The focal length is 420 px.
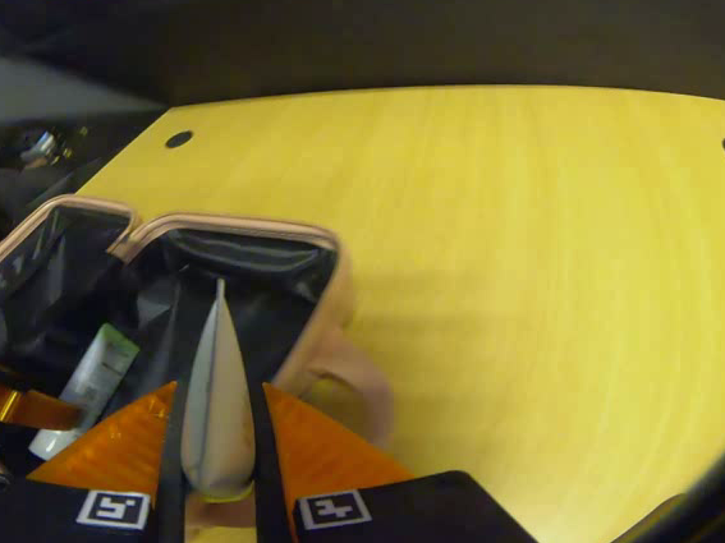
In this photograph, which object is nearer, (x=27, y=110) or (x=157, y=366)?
(x=157, y=366)

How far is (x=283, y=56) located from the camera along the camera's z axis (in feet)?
1.713

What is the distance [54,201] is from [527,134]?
622 mm

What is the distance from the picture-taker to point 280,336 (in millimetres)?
298

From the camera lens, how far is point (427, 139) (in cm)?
47.5

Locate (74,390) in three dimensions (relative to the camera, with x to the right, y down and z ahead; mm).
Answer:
(-199, 112, 237)

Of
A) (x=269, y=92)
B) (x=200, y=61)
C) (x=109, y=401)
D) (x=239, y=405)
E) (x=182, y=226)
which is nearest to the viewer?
(x=239, y=405)

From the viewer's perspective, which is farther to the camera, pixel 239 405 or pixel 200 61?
pixel 200 61

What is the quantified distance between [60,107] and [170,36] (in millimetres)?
334

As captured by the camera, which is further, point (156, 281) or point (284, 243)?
point (156, 281)

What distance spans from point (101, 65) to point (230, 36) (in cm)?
28.5

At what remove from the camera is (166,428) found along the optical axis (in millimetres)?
108

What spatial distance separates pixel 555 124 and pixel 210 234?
431 millimetres

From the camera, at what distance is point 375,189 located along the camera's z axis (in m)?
0.437

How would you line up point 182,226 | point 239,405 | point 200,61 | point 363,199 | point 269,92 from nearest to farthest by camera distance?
point 239,405 < point 182,226 < point 363,199 < point 200,61 < point 269,92

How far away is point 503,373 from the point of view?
0.914ft

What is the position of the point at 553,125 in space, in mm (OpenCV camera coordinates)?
(255, -182, 445)

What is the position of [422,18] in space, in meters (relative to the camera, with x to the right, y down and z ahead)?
(0.109, -0.349, 0.430)

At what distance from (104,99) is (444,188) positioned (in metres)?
0.684

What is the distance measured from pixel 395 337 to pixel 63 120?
781 mm

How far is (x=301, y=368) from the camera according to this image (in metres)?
0.227

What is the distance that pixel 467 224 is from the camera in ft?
1.242

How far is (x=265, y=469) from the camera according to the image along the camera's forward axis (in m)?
0.096
